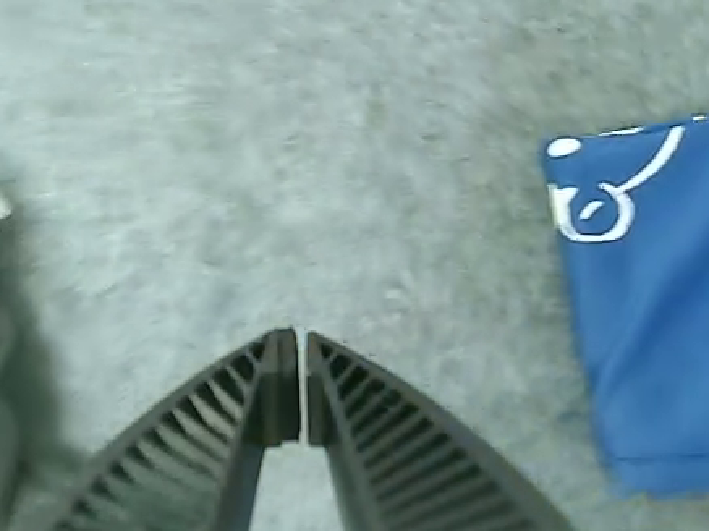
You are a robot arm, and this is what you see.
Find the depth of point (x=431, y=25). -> The camera is 32.4 cm from point (x=431, y=25).
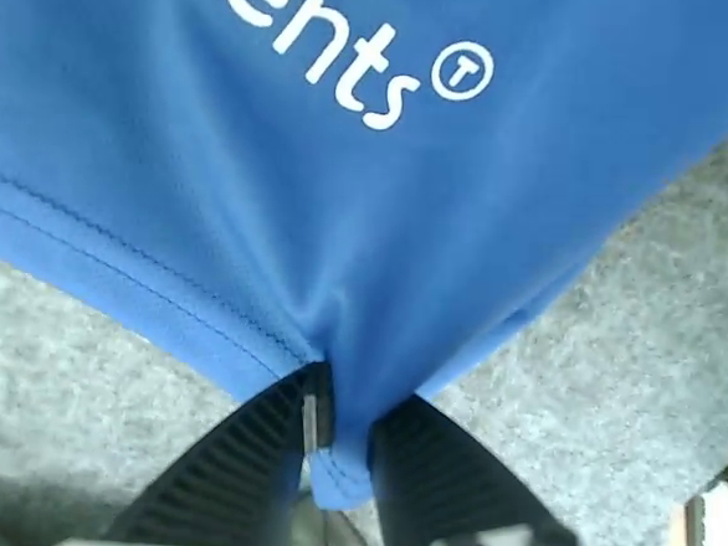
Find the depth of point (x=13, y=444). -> The camera is 16.5 cm from point (x=13, y=444).
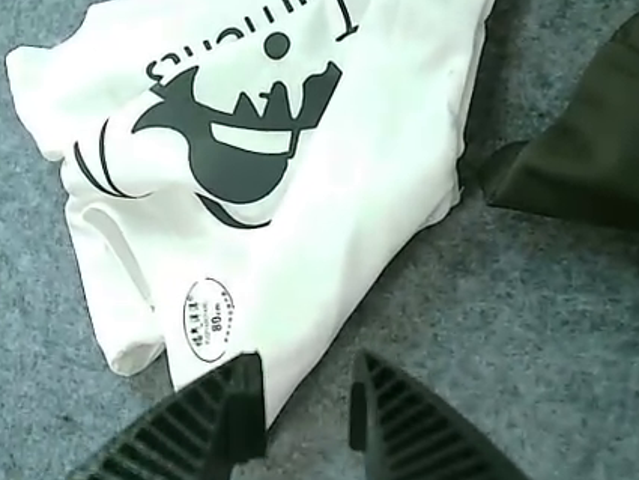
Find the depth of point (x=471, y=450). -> The camera is 10.0 cm from point (x=471, y=450).
